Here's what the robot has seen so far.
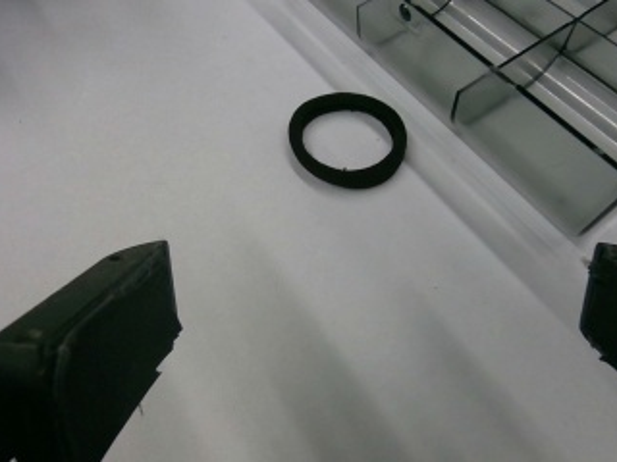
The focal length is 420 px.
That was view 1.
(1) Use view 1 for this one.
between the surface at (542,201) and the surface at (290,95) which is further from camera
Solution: the surface at (290,95)
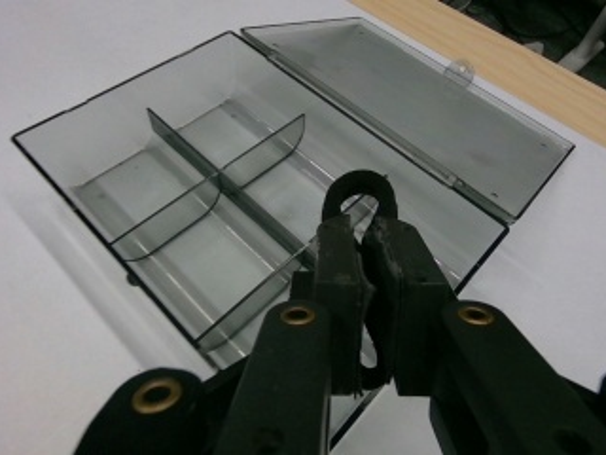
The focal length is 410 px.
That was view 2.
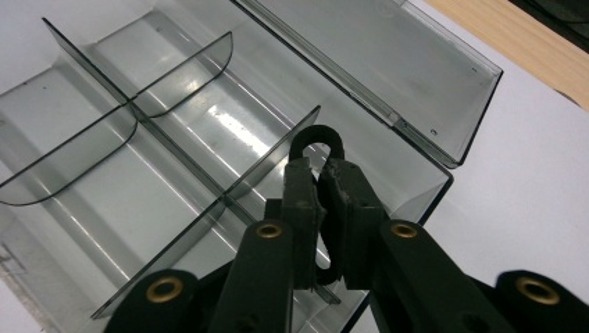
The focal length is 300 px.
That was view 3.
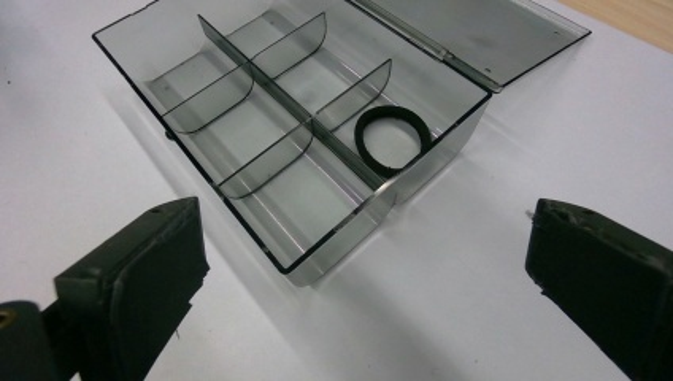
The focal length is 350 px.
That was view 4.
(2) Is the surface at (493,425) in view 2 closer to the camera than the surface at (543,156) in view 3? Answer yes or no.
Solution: yes
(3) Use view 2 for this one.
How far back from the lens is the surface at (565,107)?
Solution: 12.2 inches
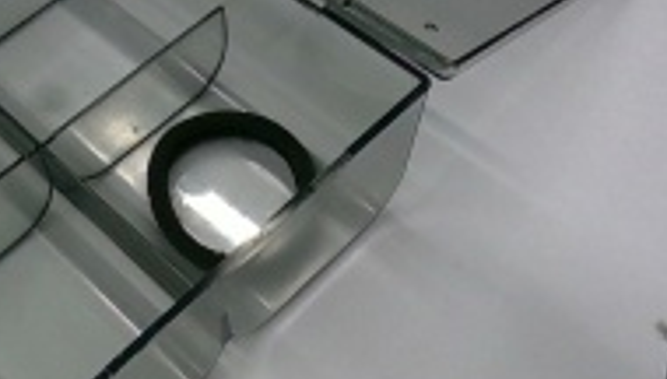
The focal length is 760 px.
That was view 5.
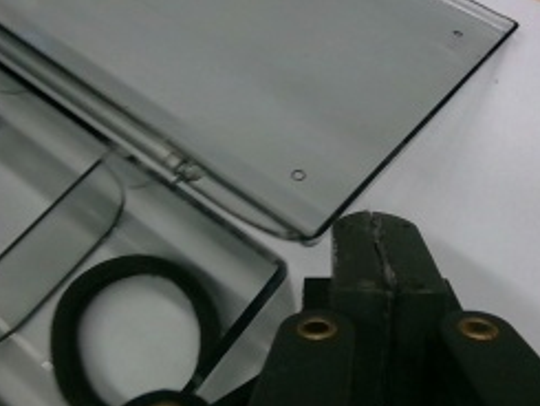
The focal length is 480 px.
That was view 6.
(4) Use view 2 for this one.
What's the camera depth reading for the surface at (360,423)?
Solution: 6.6 inches
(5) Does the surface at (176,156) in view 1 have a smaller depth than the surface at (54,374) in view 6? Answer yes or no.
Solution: no
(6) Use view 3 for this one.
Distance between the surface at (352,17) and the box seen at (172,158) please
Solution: 5.8 inches
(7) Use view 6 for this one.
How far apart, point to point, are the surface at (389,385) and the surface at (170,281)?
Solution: 3.0 inches
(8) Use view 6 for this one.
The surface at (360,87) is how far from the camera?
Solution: 6.3 inches
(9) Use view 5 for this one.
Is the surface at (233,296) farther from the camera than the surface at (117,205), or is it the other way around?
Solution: the surface at (117,205)
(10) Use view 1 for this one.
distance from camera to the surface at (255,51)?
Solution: 7.9 inches
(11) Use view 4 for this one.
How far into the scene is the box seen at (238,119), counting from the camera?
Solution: 8.5 inches
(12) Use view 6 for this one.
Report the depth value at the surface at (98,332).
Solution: 5.2 inches
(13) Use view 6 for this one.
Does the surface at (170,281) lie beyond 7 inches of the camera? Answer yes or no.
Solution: no
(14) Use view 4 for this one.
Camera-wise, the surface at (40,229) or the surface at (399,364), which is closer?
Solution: the surface at (399,364)
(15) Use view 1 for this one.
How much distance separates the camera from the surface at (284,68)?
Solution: 7.6 inches
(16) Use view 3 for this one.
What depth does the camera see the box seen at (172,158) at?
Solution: 5.7 inches
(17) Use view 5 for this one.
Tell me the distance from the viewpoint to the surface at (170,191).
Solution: 7.6 inches
